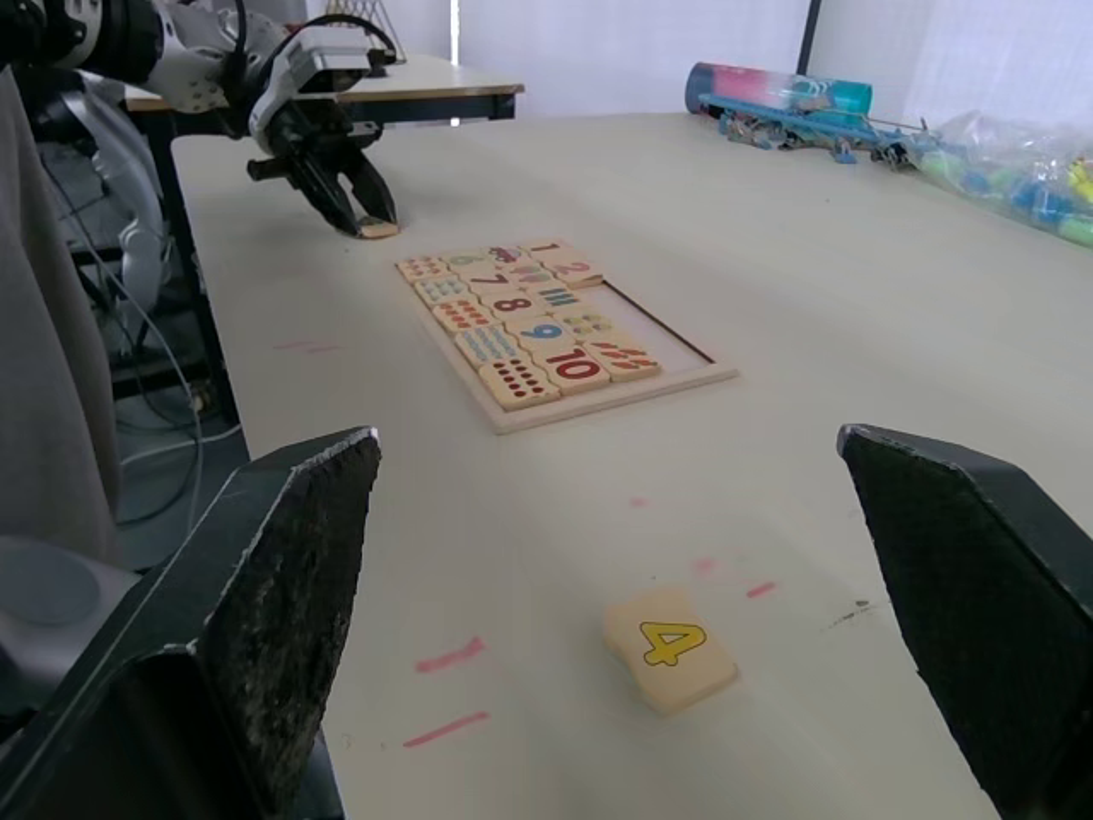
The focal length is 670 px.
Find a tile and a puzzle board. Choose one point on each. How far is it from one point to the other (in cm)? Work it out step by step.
Tile: at (658, 636), depth ≈ 19.8 cm
Puzzle board: at (549, 342), depth ≈ 34.0 cm
Offset in the image plane ≈ 10.6 cm
Depth offset = 34.0 − 19.8 = 14.2 cm
Total distance = √(offset in the image plane² + depth offset²) = √(10.6² + 14.2²) = 17.7 cm
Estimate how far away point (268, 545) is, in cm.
6.6
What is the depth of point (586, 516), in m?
0.241
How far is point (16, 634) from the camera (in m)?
0.334
